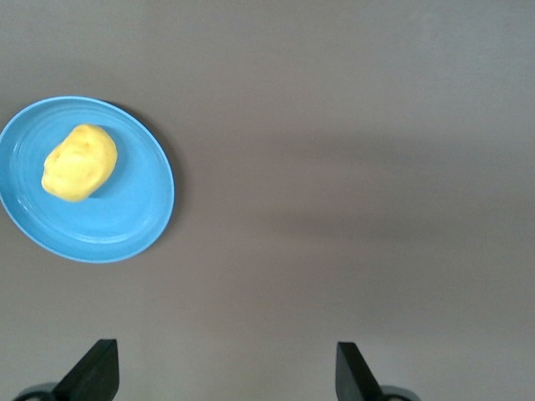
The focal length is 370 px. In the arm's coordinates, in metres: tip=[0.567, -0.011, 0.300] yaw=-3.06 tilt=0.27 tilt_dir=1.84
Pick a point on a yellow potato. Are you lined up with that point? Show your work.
Yellow potato: at (78, 165)
Going straight down, the gripper lands at: (229, 169)
Offset right in the picture ≈ -0.157 m
Offset up in the picture ≈ 0.023 m
Picture right, in the arm's axes = (cos(yaw), sin(yaw)) = (cos(-3.06), sin(-3.06)) = (-0.997, -0.082)
Picture up, in the arm's axes = (-sin(yaw), cos(yaw)) = (0.082, -0.997)
Move = offset right · picture right + offset up · picture up = -0.157 · (-0.997, -0.082) + 0.023 · (0.082, -0.997) = (0.158, -0.010) m
New position = tip + move = (0.567, -0.011) + (0.158, -0.010) = (0.725, -0.021) m
Length of the move = √(0.158² + (-0.010)²) = 0.158 m
Lined up (within 0.02 m)? 0.158 ≥ 0.02, so no
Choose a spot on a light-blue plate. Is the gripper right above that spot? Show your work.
Light-blue plate: at (109, 227)
Going straight down, the gripper lands at: (229, 169)
Offset right in the picture ≈ -0.152 m
Offset up in the picture ≈ -0.068 m
Picture right, in the arm's axes = (cos(yaw), sin(yaw)) = (cos(-3.06), sin(-3.06)) = (-0.997, -0.082)
Picture up, in the arm's axes = (-sin(yaw), cos(yaw)) = (0.082, -0.997)
Move = offset right · picture right + offset up · picture up = -0.152 · (-0.997, -0.082) + (-0.068) · (0.082, -0.997) = (0.146, 0.080) m
New position = tip + move = (0.567, -0.011) + (0.146, 0.080) = (0.713, 0.069) m
Length of the move = √(0.146² + 0.080²) = 0.166 m
Lined up (within 0.02 m)? 0.166 ≥ 0.02, so no
